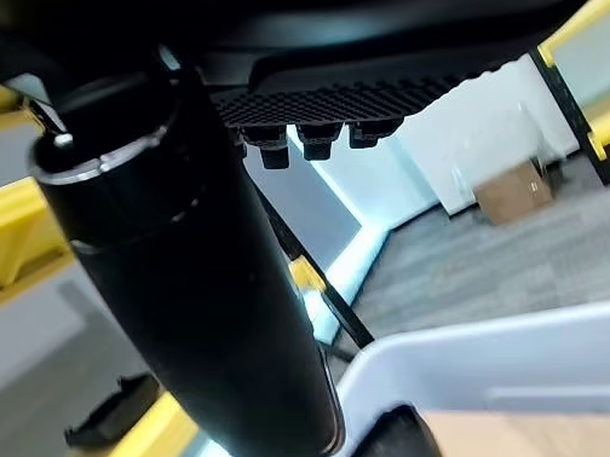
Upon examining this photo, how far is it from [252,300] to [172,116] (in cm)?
3.5

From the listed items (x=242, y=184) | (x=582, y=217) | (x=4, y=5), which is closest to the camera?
(x=4, y=5)

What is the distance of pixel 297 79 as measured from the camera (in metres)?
0.065

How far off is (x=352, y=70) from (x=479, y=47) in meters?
0.019

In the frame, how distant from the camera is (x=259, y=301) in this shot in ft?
0.233

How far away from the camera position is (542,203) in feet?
5.045

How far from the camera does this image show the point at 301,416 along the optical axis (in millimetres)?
86

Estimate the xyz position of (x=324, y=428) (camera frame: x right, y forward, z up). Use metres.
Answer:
(0.005, 0.092, -0.052)

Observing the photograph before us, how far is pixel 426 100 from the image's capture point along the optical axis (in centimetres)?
7.5

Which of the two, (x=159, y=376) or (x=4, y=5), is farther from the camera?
(x=159, y=376)

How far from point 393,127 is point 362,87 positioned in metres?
0.045

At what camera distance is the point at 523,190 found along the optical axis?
1514 millimetres

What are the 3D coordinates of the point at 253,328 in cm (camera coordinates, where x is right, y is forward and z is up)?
(-1.0, 7.2, -2.0)

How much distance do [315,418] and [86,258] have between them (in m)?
0.065

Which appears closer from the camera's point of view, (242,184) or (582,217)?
(242,184)

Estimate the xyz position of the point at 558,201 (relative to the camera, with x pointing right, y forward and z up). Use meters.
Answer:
(1.023, 1.556, 0.105)

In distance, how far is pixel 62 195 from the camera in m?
0.054

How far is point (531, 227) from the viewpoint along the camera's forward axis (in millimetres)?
1535

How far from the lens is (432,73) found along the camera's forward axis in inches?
2.57

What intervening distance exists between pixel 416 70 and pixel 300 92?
20mm

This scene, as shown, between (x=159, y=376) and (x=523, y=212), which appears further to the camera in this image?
(x=523, y=212)

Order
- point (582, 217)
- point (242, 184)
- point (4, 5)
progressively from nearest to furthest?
1. point (4, 5)
2. point (242, 184)
3. point (582, 217)

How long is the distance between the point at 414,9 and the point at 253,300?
2.10 inches
